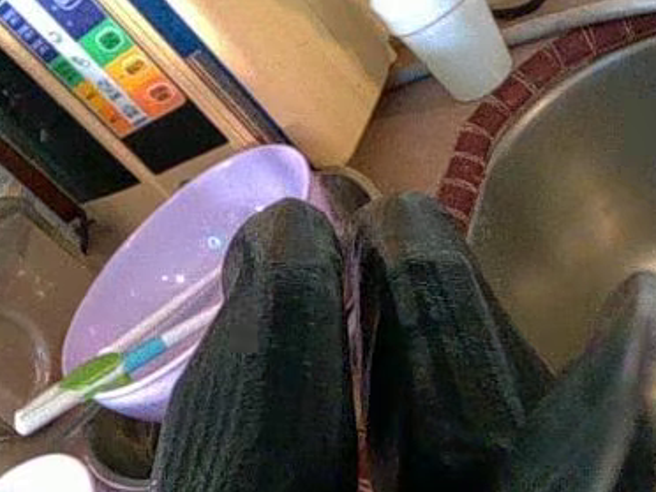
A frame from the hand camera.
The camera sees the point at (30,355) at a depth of 41.0 cm.
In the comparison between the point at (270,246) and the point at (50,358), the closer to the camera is the point at (270,246).
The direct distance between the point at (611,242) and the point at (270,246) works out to 34.0 cm.
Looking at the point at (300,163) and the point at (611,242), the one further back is the point at (611,242).
